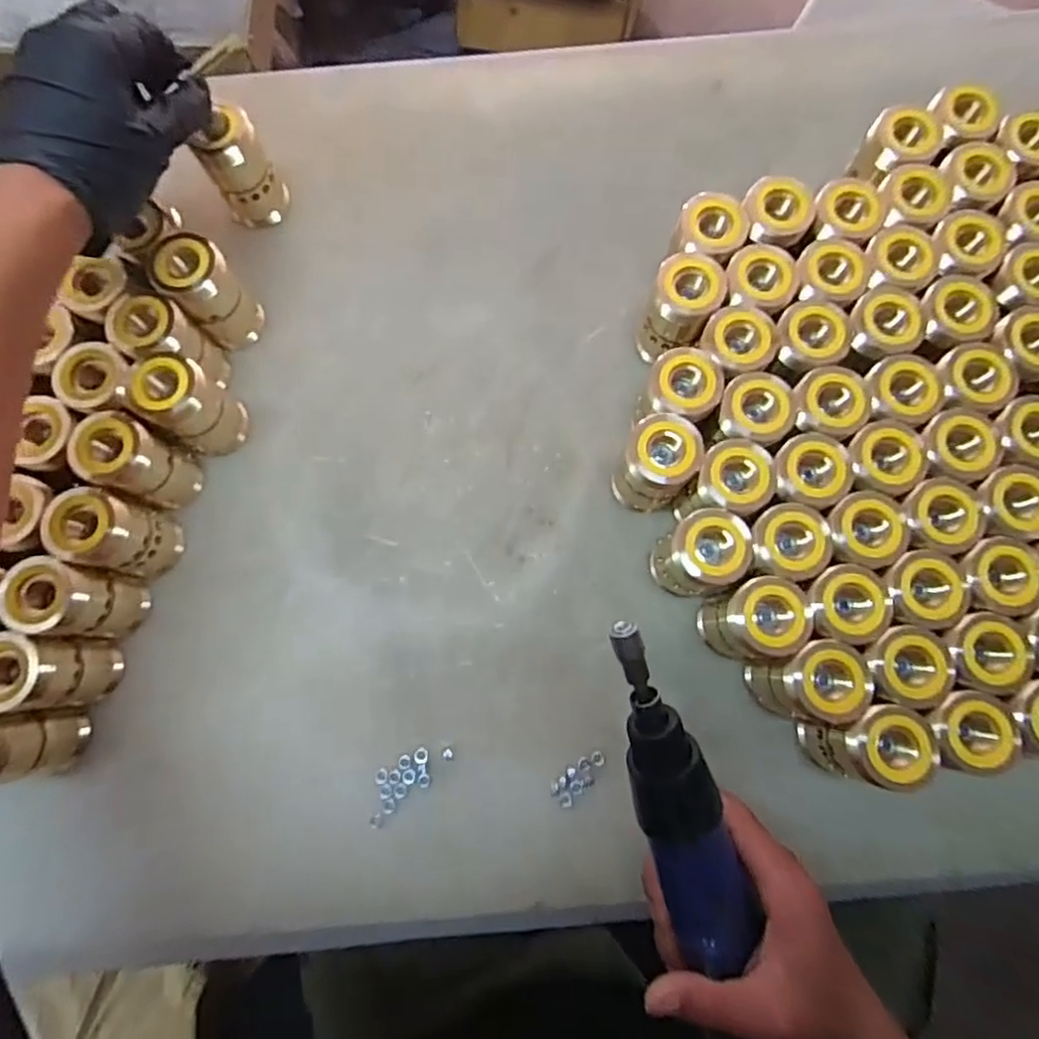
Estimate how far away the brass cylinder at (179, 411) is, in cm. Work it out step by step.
Endpoints: (130, 366), (245, 439)
Real span ≈ 8.4 cm
Span in the image = √((245 - 130)² + (439 - 366)²) = 136 px
Focal length ≈ 640 px
Distance = focal length · real span / span in the image = 640 · 8.4 / 136 = 39.5 cm
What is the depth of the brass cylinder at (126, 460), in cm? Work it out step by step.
Endpoints: (69, 438), (202, 482)
Real span ≈ 8.4 cm
Span in the image = √((202 - 69)² + (482 - 438)²) = 140 px
Distance = focal length · real span / span in the image = 640 · 8.4 / 140 = 38.4 cm
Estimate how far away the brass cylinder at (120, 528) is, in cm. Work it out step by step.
Endpoints: (42, 516), (183, 552)
Real span ≈ 8.5 cm
Span in the image = √((183 - 42)² + (552 - 516)²) = 146 px
Distance = focal length · real span / span in the image = 640 · 8.5 / 146 = 37.3 cm
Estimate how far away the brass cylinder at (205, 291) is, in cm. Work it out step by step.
Endpoints: (157, 244), (260, 334)
Real span ≈ 8.8 cm
Span in the image = √((260 - 157)² + (334 - 244)²) = 137 px
Distance = focal length · real span / span in the image = 640 · 8.8 / 137 = 41.1 cm
